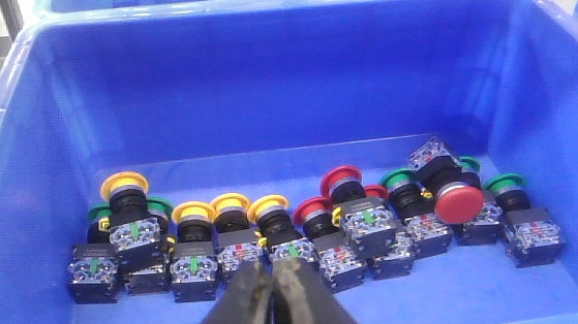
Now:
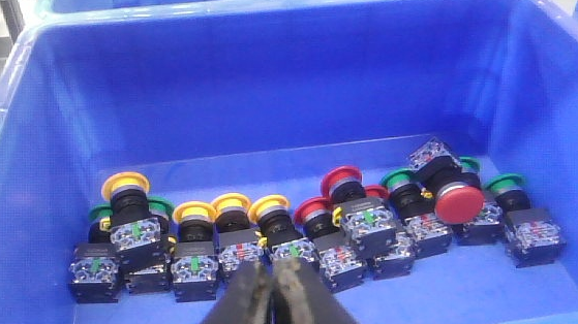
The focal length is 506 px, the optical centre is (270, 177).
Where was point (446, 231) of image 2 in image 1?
[445, 231]
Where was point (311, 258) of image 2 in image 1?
[311, 258]
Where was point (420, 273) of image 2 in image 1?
[420, 274]
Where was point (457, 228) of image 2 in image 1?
[457, 228]
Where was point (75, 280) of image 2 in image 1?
[74, 280]
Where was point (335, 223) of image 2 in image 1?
[335, 223]
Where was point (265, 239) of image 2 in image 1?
[264, 240]
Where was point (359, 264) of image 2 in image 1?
[358, 264]
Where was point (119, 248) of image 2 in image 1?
[118, 248]
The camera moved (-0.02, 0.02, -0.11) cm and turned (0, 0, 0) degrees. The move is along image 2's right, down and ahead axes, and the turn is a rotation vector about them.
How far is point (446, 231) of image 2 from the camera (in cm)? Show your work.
Same point in image 1: (445, 231)
Lens distortion: small
With the camera's turn undone = (445, 231) rotated by (0, 0, 0) degrees = (445, 231)
Shift in x = 445 - 446 = -1 px, too small to triangulate
Depth by eye ≈ 41.8 cm
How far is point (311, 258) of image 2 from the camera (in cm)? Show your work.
Same point in image 1: (311, 258)
Lens distortion: small
With the camera's turn undone = (311, 258) rotated by (0, 0, 0) degrees = (311, 258)
Shift in x = 311 - 311 = 0 px, too small to triangulate
Depth by eye ≈ 40.0 cm
